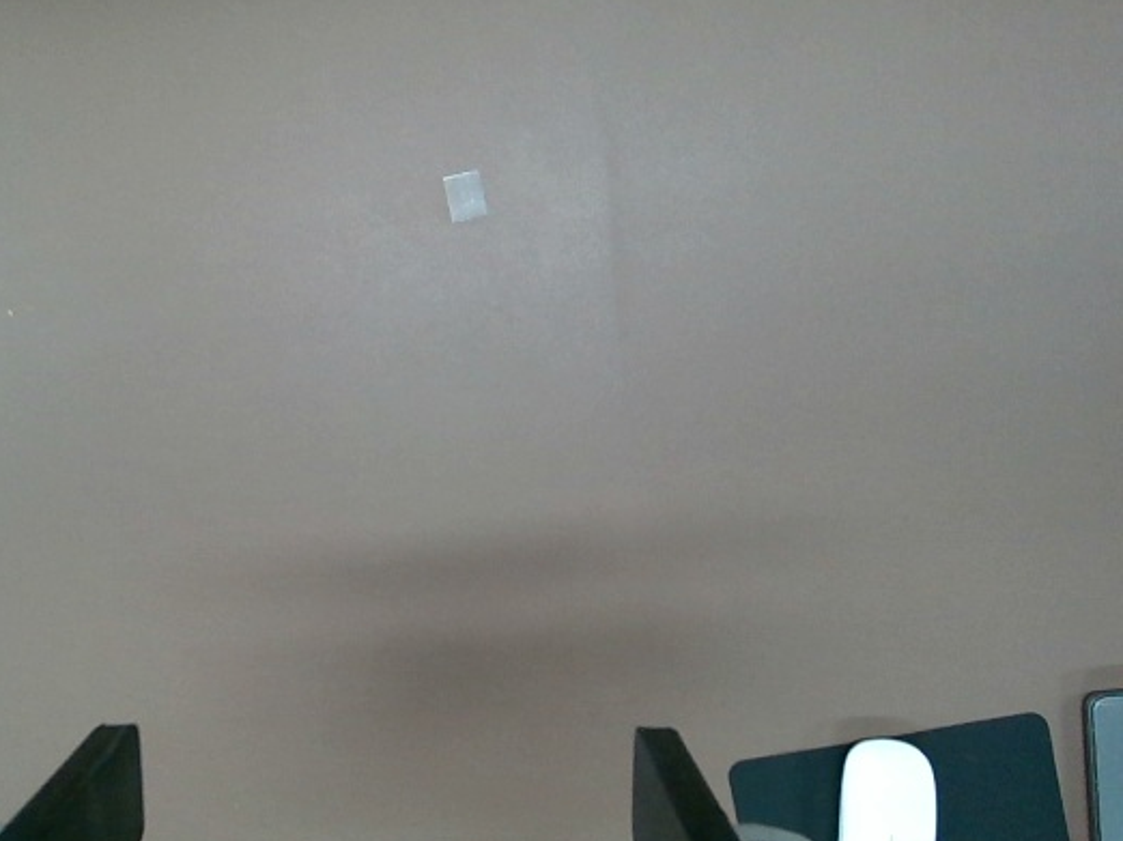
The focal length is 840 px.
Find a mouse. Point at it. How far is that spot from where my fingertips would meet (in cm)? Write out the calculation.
Where the fingertips would meet: pixel (388, 746), depth ≈ 16.4 cm
Mouse: pixel (885, 818), depth ≈ 53.8 cm
Ahead = object depth - fingertip depth = 53.8 - 16.4 = 37.4 cm
Right of the fingertips ≈ 30.0 cm
Down from the fingertips ≈ 19.0 cm
Distance = sqrt(ahead^2 + right^2 + down^2) = sqrt(37.4^2 + 30.0^2 + 19.0^2) = 51.6 cm
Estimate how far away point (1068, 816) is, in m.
0.541
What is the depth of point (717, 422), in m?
0.543
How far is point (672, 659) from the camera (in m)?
0.559
